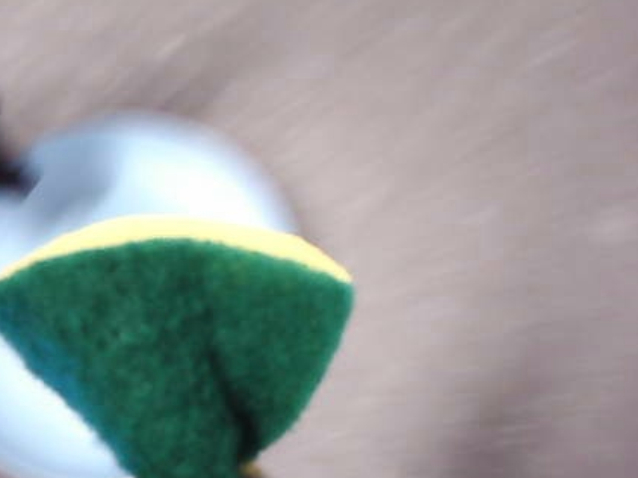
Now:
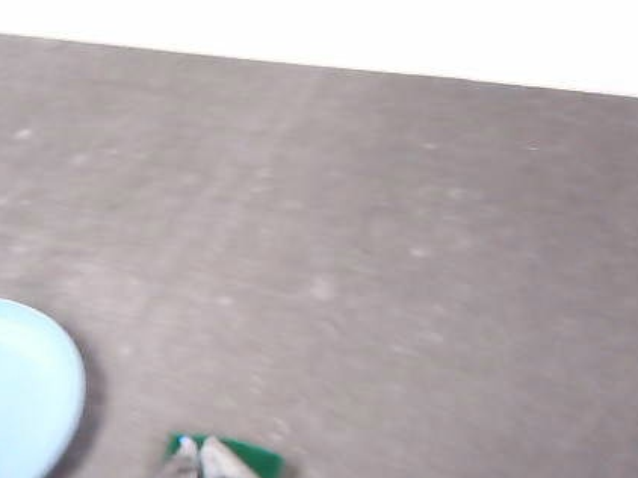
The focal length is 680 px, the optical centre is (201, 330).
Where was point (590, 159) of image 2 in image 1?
out of view
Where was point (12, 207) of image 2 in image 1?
[223, 35]
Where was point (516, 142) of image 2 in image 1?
out of view
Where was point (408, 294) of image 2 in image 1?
out of view
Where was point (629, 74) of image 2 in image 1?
out of view
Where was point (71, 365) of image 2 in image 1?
hidden
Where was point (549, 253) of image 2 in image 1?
out of view
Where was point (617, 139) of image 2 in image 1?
out of view
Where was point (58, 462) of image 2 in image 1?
hidden
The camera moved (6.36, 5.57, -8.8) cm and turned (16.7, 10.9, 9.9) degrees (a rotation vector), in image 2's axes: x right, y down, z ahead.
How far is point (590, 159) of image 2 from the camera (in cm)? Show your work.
Match in image 1: out of view, so can't triangulate
Depth by eye ≈ 59.8 cm
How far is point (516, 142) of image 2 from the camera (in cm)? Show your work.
Match in image 1: out of view, so can't triangulate
Depth by eye ≈ 62.4 cm
